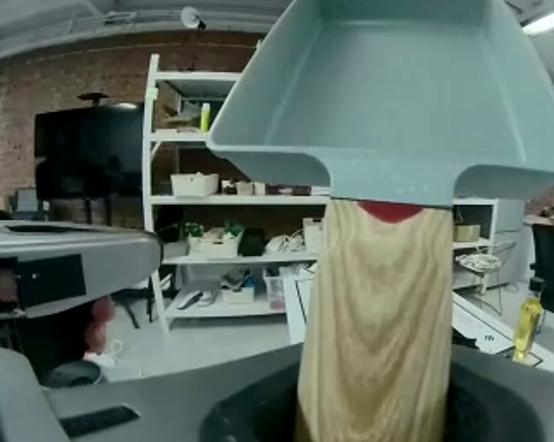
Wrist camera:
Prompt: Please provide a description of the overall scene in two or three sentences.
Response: A grey-green, shallow, pan-like object with a handle dominates the foreground, directly in front of the camera. Behind it are white shelves holding bins and assorted items, with a large dark screen to the left and a bottle of yellow liquid to the right. The room has a brick wall and a pale floor.

Prompt: What's the depth of the surface at (522, 322) in this frame? Roughly is fine.
Response: The surface at (522, 322) sits about 0.4 m away.

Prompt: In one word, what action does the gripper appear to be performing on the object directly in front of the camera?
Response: Holding

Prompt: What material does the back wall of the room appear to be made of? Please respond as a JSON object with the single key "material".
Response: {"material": "brick"}

